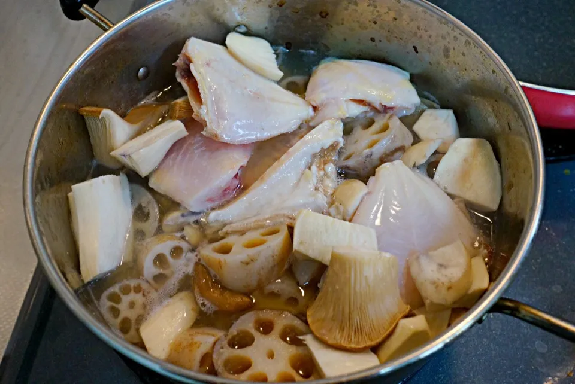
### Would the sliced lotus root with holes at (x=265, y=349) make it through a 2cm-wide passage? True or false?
False.

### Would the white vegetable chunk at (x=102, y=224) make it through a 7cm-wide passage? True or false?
True.

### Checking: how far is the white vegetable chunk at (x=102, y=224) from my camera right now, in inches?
~16.1in.

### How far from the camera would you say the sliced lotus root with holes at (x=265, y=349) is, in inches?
~14.6in.

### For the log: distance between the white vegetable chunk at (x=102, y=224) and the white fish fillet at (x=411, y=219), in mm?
~172mm.

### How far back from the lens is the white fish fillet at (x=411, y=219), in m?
~0.412m.

